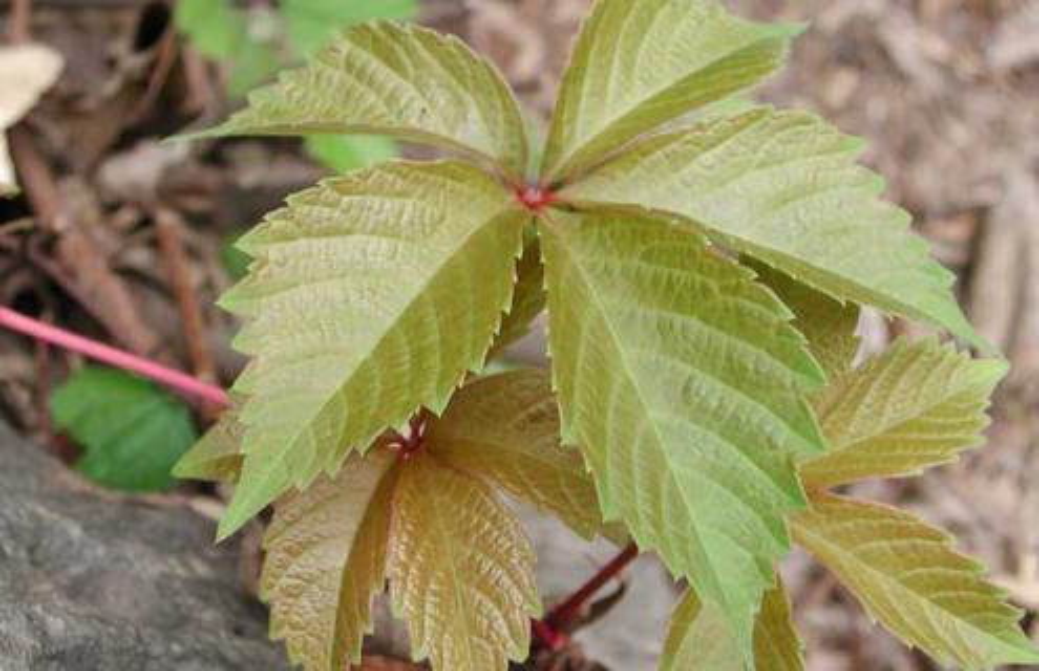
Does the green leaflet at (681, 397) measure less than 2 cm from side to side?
No

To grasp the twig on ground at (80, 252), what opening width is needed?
It measures about 0.9 cm.

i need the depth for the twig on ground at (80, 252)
About 46.5 cm.

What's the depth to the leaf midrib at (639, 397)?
Estimated at 28.7 cm.

